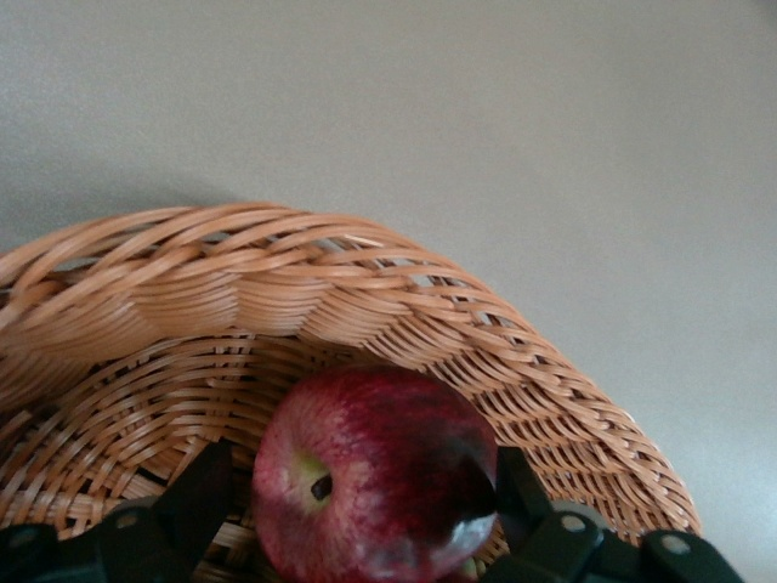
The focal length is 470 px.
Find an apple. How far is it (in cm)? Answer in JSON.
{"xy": [373, 480], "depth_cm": 12.9}
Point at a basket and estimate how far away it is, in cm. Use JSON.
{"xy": [160, 328], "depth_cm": 12.9}
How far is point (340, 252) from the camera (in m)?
0.124
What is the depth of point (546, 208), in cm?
23.3
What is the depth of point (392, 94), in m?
0.191
